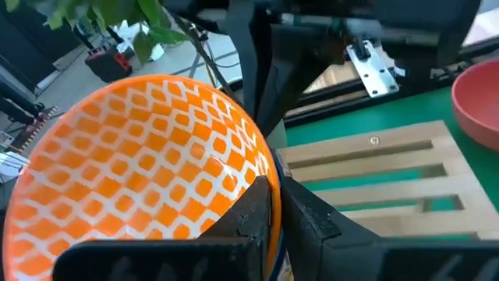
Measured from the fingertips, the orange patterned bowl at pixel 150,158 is 9.3 cm away.
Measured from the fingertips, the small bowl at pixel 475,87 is 41.7 cm away.
